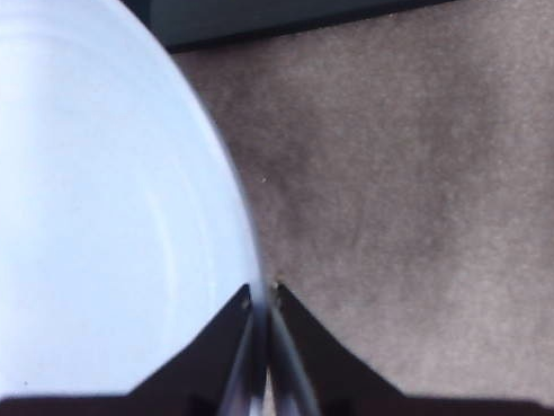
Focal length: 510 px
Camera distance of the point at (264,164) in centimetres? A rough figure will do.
It's 27 cm away.
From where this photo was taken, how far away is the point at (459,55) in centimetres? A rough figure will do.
The point at (459,55) sits about 23 cm away.
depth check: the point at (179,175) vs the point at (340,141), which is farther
The point at (340,141), by depth.
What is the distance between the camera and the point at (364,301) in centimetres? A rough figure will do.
It's about 24 cm away.
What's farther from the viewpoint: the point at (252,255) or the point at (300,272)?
Probably the point at (300,272).
